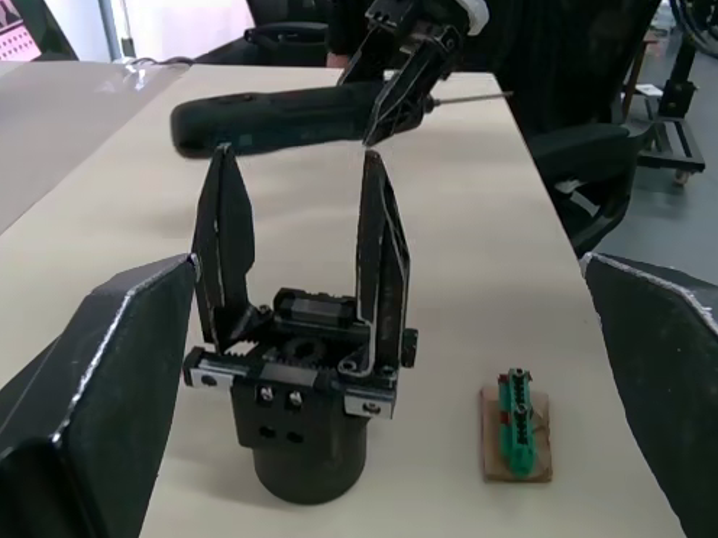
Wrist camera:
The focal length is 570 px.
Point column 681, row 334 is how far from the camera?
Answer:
It's 76 mm away.
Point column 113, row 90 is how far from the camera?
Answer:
It's 671 mm away.
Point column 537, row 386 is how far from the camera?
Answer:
It's 282 mm away.
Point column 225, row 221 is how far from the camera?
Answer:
It's 187 mm away.
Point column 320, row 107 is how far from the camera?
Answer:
It's 354 mm away.
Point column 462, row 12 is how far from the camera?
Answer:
It's 347 mm away.
